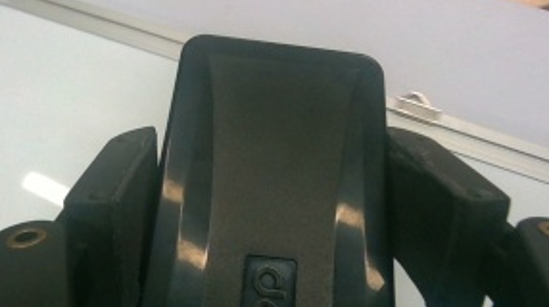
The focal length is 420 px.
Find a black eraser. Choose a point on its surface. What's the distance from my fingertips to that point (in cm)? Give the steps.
Where the fingertips would meet: at (270, 187), depth ≈ 11.2 cm
Black eraser: at (273, 250), depth ≈ 7.5 cm
Ahead = object depth − fingertip depth = 7.5 − 11.2 = -3.7 cm
Right of the fingertips ≈ -0.2 cm
Down from the fingertips ≈ 0.9 cm
Total distance = √(ahead² + right² + down²) = √((-3.7)² + (-0.2)² + 0.9²) = 3.8 cm
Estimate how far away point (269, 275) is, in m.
0.073
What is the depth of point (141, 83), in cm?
19.8
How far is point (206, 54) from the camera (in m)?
0.090
